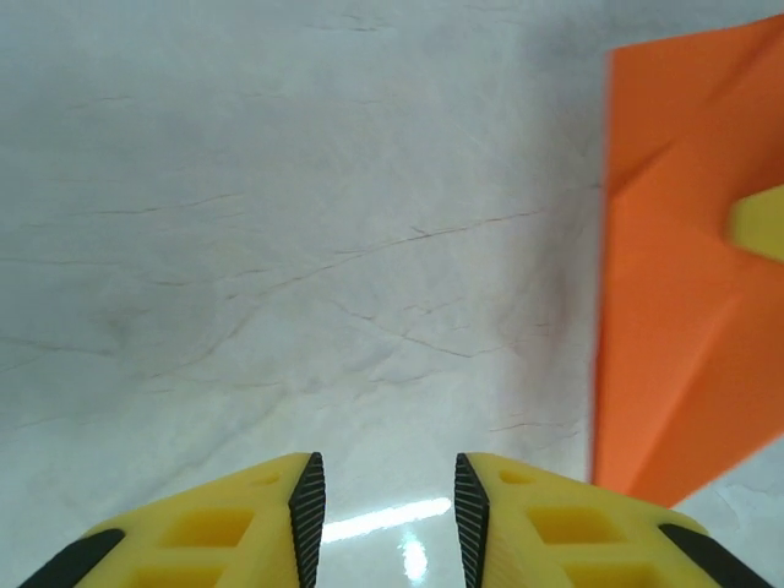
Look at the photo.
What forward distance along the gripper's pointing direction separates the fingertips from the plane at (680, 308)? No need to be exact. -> roughly 8 cm
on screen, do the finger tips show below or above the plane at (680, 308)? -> below
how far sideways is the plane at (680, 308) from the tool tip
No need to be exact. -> right 10 cm
